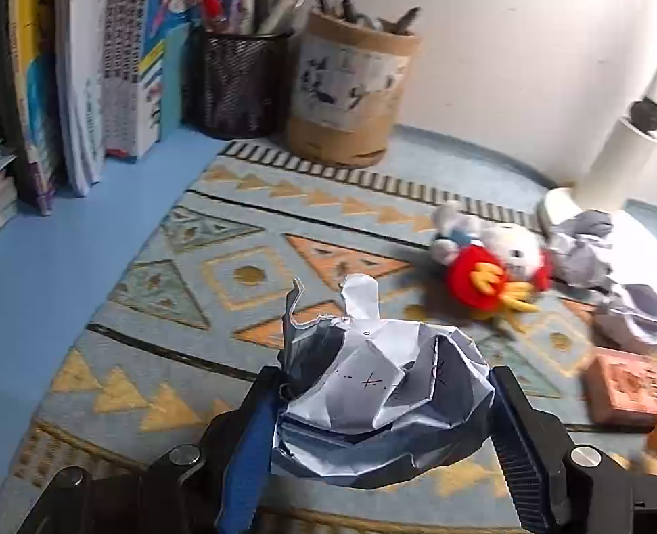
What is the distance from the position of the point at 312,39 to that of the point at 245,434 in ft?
0.952

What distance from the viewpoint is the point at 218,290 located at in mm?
227

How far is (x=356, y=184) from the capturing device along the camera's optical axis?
13.05 inches

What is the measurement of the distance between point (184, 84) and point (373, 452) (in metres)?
0.350

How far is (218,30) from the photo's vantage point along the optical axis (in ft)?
0.991

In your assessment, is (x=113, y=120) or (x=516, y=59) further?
(x=516, y=59)

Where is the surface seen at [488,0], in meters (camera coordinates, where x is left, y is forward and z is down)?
(-0.138, 0.303, -0.247)

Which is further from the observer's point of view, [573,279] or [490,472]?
[573,279]

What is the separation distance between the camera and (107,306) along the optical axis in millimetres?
203

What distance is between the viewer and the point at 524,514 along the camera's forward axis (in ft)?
0.234

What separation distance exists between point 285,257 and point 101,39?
20.8 centimetres

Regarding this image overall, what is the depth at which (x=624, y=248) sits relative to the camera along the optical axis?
31.2cm

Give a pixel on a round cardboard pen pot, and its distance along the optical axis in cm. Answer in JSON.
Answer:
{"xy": [350, 86], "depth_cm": 29.5}

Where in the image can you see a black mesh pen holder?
[235, 86]

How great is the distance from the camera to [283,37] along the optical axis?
311mm

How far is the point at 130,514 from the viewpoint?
0.067 metres

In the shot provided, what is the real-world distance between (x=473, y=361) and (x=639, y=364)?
19.0cm

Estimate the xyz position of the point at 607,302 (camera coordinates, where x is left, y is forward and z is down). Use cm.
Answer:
(-19.3, 24.2, 2.6)

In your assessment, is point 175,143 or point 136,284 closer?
point 136,284
